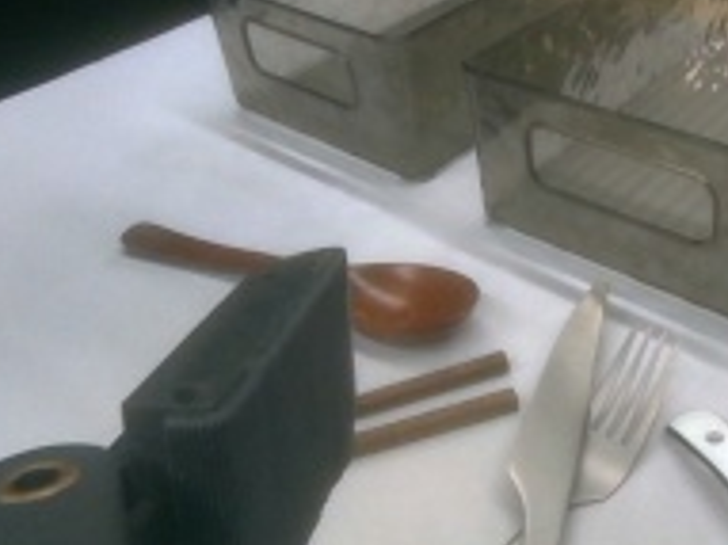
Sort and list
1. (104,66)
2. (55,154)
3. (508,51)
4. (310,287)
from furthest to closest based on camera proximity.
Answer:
1. (104,66)
2. (55,154)
3. (508,51)
4. (310,287)

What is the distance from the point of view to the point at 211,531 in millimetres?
69

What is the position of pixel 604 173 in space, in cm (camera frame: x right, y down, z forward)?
(11.4, -4.7, 38.0)

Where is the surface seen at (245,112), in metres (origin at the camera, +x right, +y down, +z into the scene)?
(-0.064, -0.092, 0.496)

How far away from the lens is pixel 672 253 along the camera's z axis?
0.298 m

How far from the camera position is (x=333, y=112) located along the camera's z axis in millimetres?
428

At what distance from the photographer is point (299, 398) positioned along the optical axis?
0.269ft

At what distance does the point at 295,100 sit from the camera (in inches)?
17.70

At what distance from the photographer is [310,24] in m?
0.397

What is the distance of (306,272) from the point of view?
91 mm

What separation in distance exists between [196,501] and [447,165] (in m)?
0.359

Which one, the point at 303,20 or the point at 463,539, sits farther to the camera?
the point at 303,20

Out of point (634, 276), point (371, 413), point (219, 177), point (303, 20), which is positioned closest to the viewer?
point (371, 413)

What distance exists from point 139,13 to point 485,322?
538 mm

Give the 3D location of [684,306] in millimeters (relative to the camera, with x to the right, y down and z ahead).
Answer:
(124, 14, 306)

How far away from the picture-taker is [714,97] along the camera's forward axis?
418 mm

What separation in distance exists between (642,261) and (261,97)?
0.249 metres

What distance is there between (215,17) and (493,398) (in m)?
0.279

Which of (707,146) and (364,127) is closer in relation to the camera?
(707,146)

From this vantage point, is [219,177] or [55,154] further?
[55,154]

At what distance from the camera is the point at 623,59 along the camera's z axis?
0.409 metres

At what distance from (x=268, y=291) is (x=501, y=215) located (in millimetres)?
289

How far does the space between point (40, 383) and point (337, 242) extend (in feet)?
0.420
